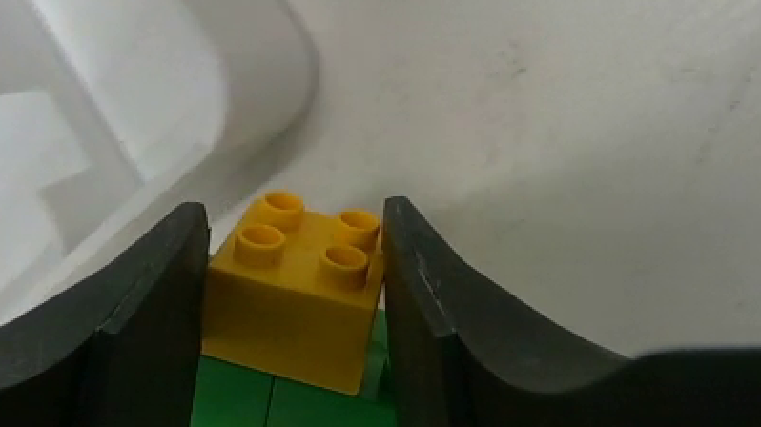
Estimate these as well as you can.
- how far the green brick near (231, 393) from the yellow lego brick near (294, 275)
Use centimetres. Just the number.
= 2.6
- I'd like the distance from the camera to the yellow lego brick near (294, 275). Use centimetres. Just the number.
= 13.6
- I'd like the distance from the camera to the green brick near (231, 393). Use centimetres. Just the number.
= 14.0
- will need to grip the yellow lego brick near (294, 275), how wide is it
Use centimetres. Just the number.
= 3.0
